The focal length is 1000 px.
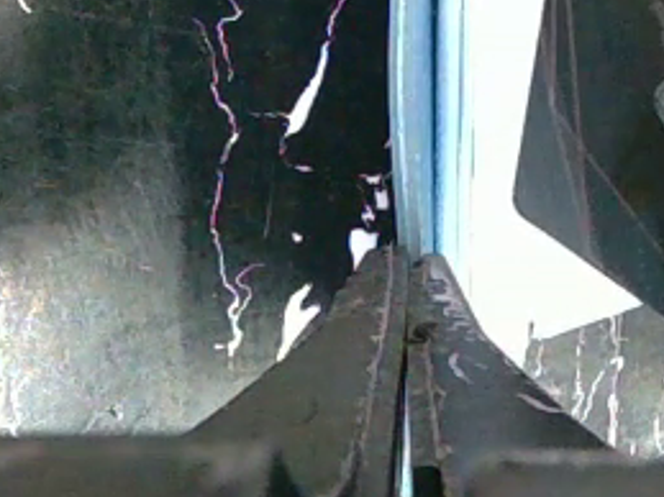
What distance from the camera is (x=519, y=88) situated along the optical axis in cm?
15.0

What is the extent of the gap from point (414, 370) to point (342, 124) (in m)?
0.109

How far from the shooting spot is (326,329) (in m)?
0.110

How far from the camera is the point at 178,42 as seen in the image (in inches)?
6.93

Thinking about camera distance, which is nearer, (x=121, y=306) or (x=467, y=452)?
(x=467, y=452)

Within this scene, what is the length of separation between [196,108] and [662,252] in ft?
0.285

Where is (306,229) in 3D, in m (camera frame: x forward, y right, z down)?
(0.204, -0.005, -0.004)

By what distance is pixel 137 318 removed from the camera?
0.188 m

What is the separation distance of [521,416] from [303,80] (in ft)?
0.391

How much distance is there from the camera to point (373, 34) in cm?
19.8

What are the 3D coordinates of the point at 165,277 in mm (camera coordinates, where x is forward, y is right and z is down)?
(189, -30, 5)

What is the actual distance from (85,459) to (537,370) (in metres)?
0.230

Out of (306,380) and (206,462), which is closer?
(206,462)

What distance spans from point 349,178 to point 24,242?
6.6cm

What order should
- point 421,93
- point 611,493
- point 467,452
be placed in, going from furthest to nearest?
point 421,93
point 467,452
point 611,493

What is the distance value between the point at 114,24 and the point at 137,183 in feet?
0.093

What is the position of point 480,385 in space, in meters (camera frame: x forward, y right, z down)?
(0.093, 0.014, 0.013)

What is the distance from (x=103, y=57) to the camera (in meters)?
0.170

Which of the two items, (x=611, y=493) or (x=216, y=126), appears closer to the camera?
(x=611, y=493)

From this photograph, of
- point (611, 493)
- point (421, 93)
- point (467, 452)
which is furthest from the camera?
point (421, 93)

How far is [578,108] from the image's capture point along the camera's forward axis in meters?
0.141

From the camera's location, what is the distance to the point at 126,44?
0.171 m

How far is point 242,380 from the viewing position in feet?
0.674
